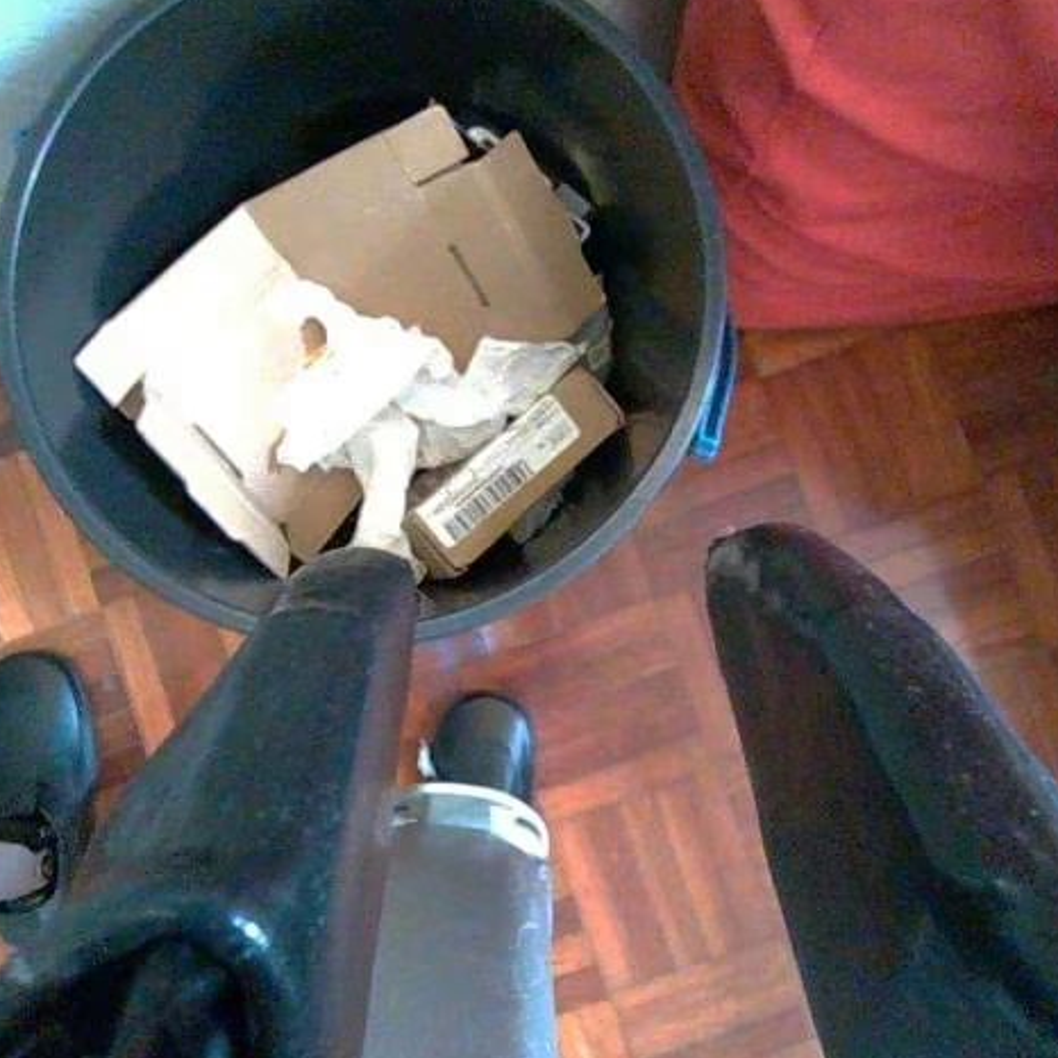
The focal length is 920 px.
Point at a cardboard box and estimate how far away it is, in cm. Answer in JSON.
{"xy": [502, 482], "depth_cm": 45.6}
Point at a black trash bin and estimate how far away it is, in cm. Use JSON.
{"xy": [223, 87], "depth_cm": 44.1}
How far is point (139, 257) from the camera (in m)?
0.45
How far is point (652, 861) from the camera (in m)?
0.66
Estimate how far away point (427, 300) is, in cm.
49.9
